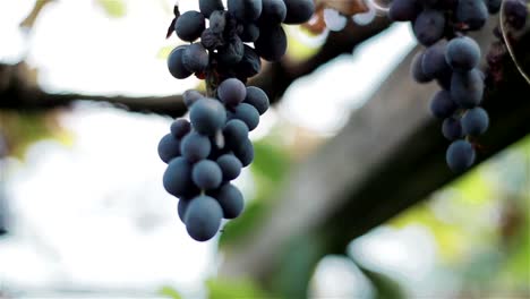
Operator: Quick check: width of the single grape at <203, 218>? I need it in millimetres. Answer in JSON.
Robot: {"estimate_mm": 13}
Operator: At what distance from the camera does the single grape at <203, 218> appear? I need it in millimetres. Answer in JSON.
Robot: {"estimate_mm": 513}
